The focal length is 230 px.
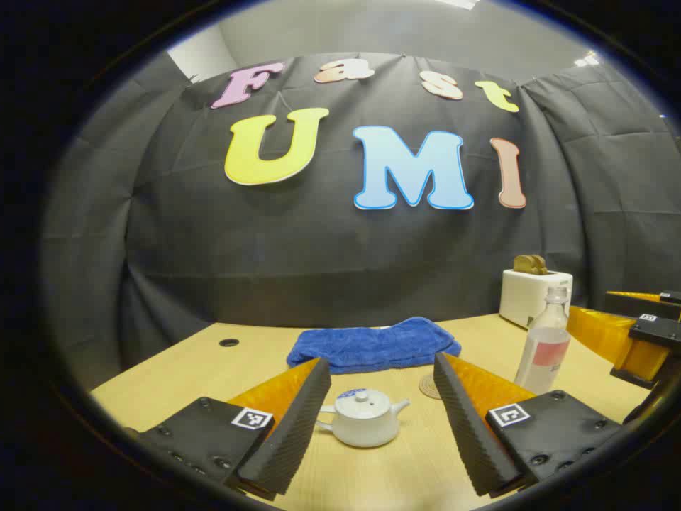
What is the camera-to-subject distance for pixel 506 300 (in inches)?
21.90

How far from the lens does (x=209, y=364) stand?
412mm

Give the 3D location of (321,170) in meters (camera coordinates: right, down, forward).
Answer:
(-0.071, -0.316, 0.703)

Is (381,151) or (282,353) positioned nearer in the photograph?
(282,353)

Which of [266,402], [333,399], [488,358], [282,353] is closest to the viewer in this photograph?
[266,402]

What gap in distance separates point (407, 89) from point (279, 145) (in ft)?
1.977

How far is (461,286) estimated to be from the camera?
65.8 centimetres

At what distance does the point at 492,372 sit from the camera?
30.5cm

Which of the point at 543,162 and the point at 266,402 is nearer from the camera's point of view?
the point at 266,402

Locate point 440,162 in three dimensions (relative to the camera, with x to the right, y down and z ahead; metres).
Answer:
(0.328, -0.368, 0.667)

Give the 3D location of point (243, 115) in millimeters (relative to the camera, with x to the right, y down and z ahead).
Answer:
(-454, -677, 740)

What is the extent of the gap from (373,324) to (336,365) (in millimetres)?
285

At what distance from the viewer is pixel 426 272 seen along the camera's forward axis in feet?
2.195

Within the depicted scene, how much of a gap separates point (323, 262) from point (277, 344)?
303mm

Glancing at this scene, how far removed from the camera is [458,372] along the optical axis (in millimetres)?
97

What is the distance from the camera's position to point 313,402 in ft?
0.318

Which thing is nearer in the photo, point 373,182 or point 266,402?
point 266,402

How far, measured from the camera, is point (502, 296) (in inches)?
22.94

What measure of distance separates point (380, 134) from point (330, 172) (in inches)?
9.62

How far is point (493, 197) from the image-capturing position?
0.646 m

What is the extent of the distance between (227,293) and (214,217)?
0.970 feet

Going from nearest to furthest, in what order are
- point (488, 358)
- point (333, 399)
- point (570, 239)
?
point (333, 399) < point (488, 358) < point (570, 239)

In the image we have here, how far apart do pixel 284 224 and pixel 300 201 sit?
0.095 m
